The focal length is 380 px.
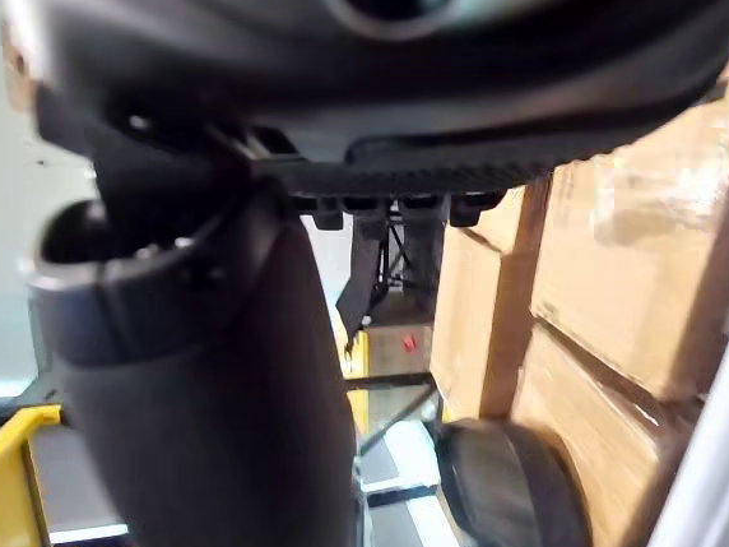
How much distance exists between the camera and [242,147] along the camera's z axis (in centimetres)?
6.1

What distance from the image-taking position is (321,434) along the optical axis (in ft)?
0.229

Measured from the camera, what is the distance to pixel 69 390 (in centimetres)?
4.9

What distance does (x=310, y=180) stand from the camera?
2.97 inches

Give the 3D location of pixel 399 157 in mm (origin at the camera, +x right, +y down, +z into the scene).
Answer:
(6, -19, 63)

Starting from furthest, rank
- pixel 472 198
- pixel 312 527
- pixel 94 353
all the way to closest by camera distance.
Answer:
1. pixel 472 198
2. pixel 312 527
3. pixel 94 353

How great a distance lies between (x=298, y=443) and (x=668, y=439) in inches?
11.66

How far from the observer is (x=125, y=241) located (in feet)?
0.193

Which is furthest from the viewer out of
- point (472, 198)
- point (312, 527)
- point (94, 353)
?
point (472, 198)

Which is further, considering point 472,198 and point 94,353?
point 472,198

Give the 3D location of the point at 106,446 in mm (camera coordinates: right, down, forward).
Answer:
(-36, 24, 53)

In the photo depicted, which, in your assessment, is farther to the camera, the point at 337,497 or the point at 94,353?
the point at 337,497

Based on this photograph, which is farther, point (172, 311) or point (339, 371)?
point (339, 371)

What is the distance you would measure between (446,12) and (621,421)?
334mm

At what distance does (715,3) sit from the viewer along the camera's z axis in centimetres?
4.4

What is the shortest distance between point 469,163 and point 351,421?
0.181 ft

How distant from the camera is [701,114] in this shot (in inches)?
9.28

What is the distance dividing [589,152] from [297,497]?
76 mm

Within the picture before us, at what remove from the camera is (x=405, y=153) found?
61 millimetres

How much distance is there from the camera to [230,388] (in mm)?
53

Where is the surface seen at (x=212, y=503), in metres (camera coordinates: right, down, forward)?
(-0.023, 0.035, 0.058)

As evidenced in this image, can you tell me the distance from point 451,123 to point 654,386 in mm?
299

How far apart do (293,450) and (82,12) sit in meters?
0.065
